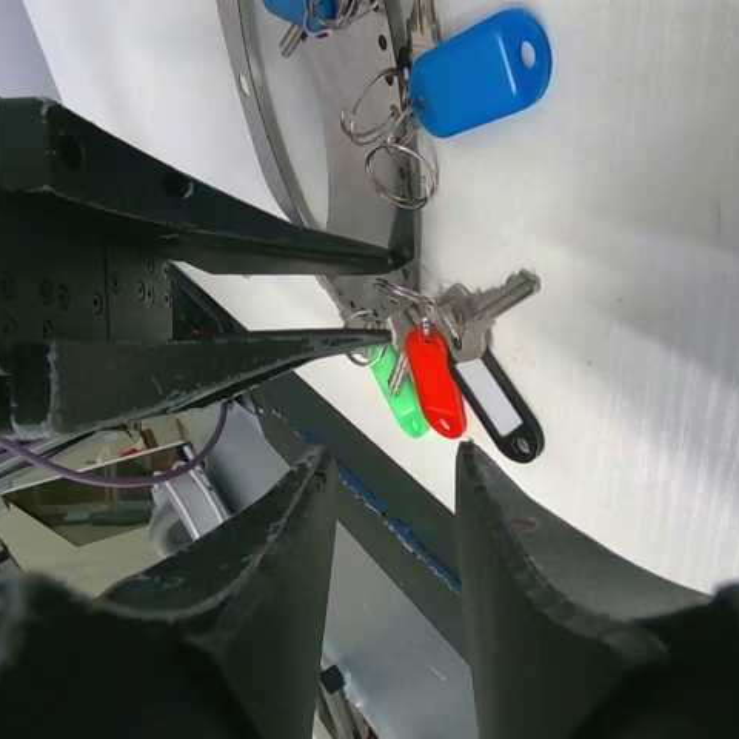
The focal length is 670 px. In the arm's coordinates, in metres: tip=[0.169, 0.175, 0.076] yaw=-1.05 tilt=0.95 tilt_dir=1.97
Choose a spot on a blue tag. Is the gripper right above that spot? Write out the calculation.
Blue tag: pixel (479, 77)
Going straight down, the gripper lands at: (593, 341)
Error right in the picture ~ -0.045 m
Error up in the picture ~ 0.057 m
Picture right, in the arm's axes = (cos(yaw), sin(yaw)) = (cos(-1.05), sin(-1.05)) = (0.498, -0.867)
Picture up, in the arm's axes = (-sin(yaw), cos(yaw)) = (0.867, 0.498)
Move = error right * picture right + error up * picture up = -0.045 * (0.498, -0.867) + 0.057 * (0.867, 0.498) = (0.027, 0.067) m
New position = tip + move = (0.169, 0.175) + (0.027, 0.067) = (0.196, 0.242) m
Length of the move = sqrt(0.027**2 + 0.067**2) = 0.072 m
Lined up (within 0.02 m)? 0.072 >= 0.02, so no
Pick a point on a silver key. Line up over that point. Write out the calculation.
Silver key: pixel (474, 308)
Going straight down, the gripper lands at: (593, 341)
Error right in the picture ~ -0.044 m
Error up in the picture ~ -0.016 m (as if seen from straight overhead; perspective puts the point's pixel above the landing spot)
Picture right, in the arm's axes = (cos(yaw), sin(yaw)) = (cos(-1.05), sin(-1.05)) = (0.498, -0.867)
Picture up, in the arm's axes = (-sin(yaw), cos(yaw)) = (0.867, 0.498)
Move = error right * picture right + error up * picture up = -0.044 * (0.498, -0.867) + (-0.016) * (0.867, 0.498) = (-0.036, 0.030) m
New position = tip + move = (0.169, 0.175) + (-0.036, 0.030) = (0.133, 0.205) m
Length of the move = sqrt((-0.036)**2 + 0.030**2) = 0.047 m
Lined up before the move (within 0.02 m)? 0.047 >= 0.02, so no
